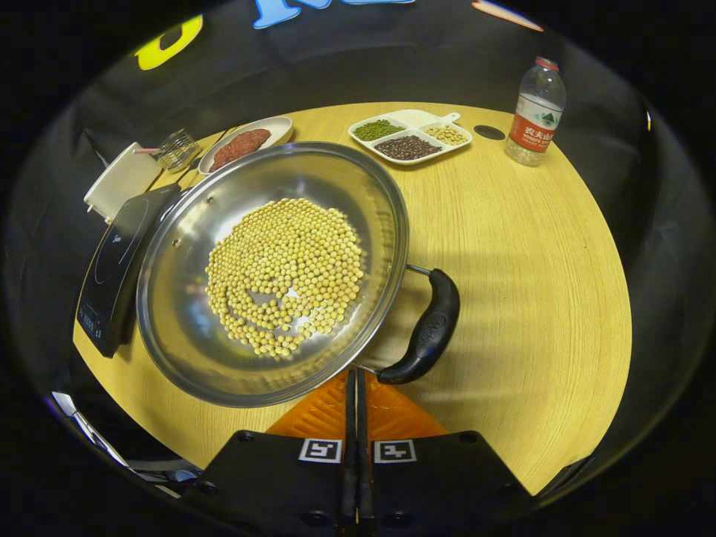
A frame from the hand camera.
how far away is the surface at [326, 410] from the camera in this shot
Approx. 0.094 metres
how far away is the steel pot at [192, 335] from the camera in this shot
Approx. 0.181 metres
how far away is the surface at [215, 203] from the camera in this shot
Approx. 0.239 metres
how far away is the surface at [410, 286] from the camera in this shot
Approx. 0.205 metres
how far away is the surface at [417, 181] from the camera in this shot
Approx. 0.266 metres
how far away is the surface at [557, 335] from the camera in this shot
Approx. 0.152 metres
